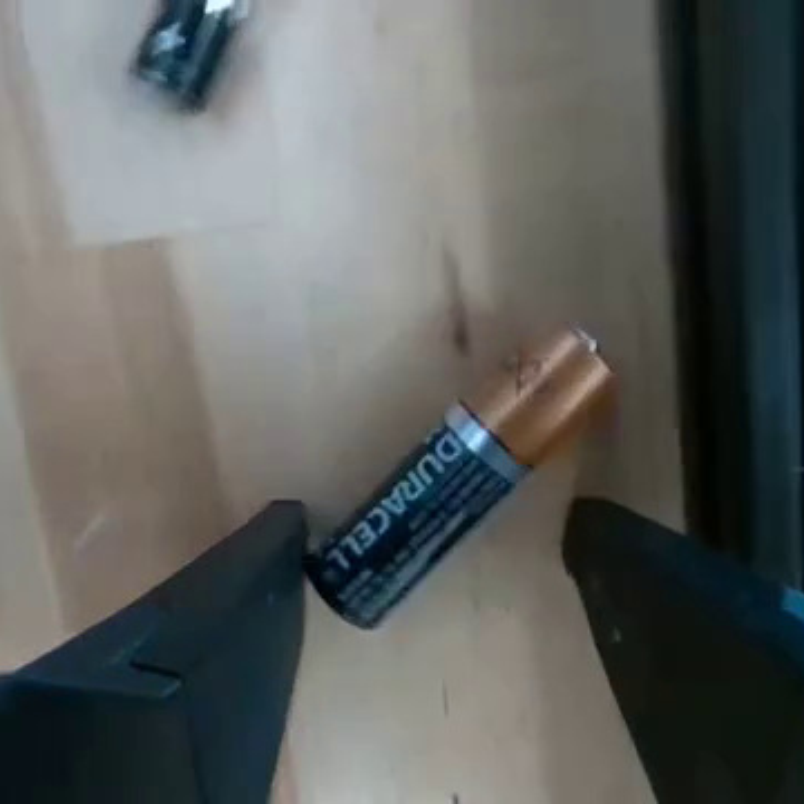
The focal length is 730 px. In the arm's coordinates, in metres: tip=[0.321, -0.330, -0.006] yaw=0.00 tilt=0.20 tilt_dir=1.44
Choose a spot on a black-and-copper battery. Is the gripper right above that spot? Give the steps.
Black-and-copper battery: at (452, 479)
Where the gripper would land: (456, 525)
Gap right in the picture ≈ -0.003 m
Gap up in the picture ≈ 0.011 m
Picture right, in the arm's axes = (cos(yaw), sin(yaw)) = (cos(0.00), sin(0.00)) = (1.000, 0.000)
Picture up, in the arm's axes = (-sin(yaw), cos(yaw)) = (0.000, 1.000)
Move = gap right × picture right + gap up × picture up = -0.003 × (1.000, 0.000) + 0.011 × (0.000, 1.000) = (-0.003, 0.011) m
Goal = tip + move = (0.321, -0.330) + (-0.003, 0.011) = (0.318, -0.319) m
Distance to move = √((-0.003)² + 0.011²) = 0.011 m
Lined up (within 0.02 m)? 0.011 < 0.02, so yes
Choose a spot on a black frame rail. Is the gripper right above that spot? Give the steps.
Black frame rail: at (753, 293)
Where the gripper would land: (456, 525)
Gap right in the picture ≈ 0.034 m
Gap up in the picture ≈ 0.035 m
Picture right, in the arm's axes = (cos(yaw), sin(yaw)) = (cos(0.00), sin(0.00)) = (1.000, 0.000)
Picture up, in the arm's axes = (-sin(yaw), cos(yaw)) = (0.000, 1.000)
Move = gap right × picture right + gap up × picture up = 0.034 × (1.000, 0.000) + 0.035 × (0.000, 1.000) = (0.034, 0.035) m
Goal = tip + move = (0.321, -0.330) + (0.034, 0.035) = (0.355, -0.295) m
Distance to move = √(0.034² + 0.035²) = 0.049 m
Lined up (within 0.02 m)? 0.049 ≥ 0.02, so no
